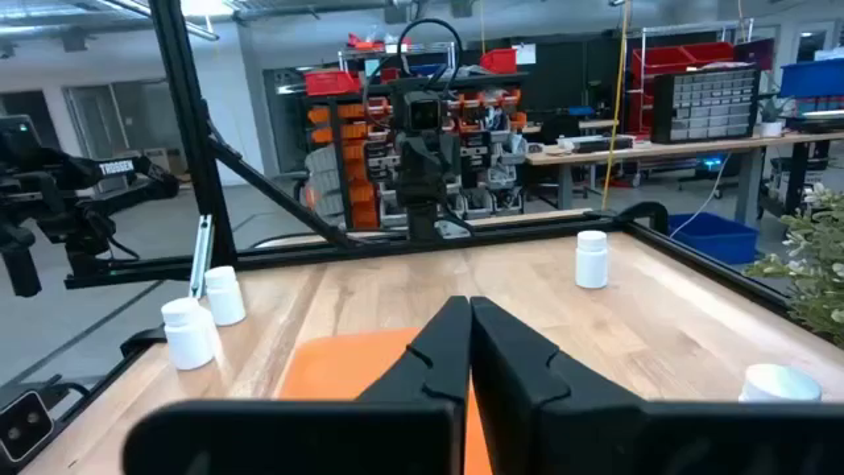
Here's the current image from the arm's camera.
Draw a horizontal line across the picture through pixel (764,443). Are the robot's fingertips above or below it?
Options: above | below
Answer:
above
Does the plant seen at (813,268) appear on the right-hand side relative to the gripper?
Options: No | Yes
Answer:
Yes
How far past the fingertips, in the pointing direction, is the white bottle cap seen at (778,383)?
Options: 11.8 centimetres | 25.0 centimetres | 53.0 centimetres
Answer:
11.8 centimetres
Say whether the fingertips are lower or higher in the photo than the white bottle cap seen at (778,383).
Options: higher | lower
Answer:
higher
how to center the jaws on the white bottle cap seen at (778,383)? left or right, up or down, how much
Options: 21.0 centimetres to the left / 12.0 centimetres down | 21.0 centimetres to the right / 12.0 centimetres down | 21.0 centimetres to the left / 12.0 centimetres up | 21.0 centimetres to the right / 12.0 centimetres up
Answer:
21.0 centimetres to the right / 12.0 centimetres down
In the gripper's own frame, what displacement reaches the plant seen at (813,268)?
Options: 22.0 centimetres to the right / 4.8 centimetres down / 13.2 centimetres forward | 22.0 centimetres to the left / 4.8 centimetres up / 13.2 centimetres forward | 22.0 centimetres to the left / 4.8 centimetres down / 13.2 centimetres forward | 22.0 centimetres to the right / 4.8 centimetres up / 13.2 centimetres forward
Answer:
22.0 centimetres to the right / 4.8 centimetres down / 13.2 centimetres forward
